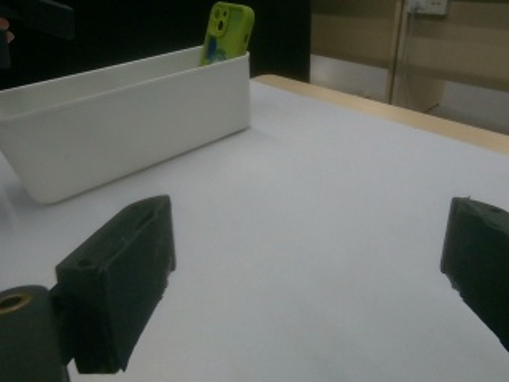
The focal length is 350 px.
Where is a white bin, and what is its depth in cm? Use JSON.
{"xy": [83, 128], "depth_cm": 32.3}
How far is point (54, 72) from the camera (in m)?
0.726
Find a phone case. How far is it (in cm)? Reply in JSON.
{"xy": [231, 19], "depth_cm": 41.9}
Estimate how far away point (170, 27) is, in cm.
87.4
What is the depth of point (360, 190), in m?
0.331
